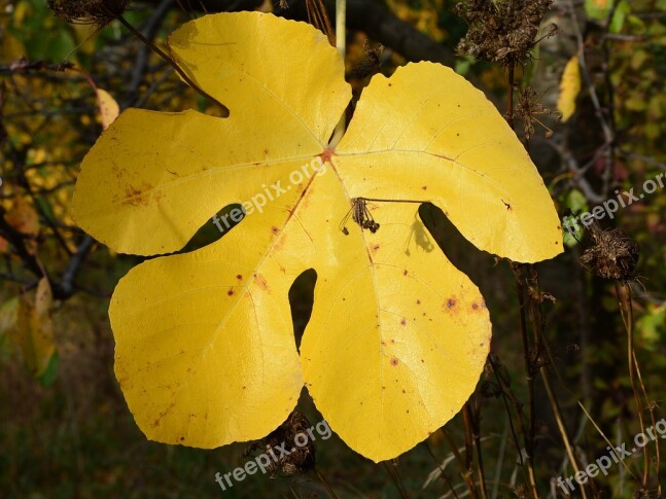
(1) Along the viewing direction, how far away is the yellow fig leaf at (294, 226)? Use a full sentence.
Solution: From where the picture was taken, the yellow fig leaf at (294, 226) is about 0.422 m away.
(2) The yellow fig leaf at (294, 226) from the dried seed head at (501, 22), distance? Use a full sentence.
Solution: From the yellow fig leaf at (294, 226) to the dried seed head at (501, 22) it is 0.122 m.
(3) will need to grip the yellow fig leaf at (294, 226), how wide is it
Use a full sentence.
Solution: The yellow fig leaf at (294, 226) is roughly 0.183 m across.
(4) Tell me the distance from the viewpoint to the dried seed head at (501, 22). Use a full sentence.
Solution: The dried seed head at (501, 22) has a depth from the camera of 0.425 m.
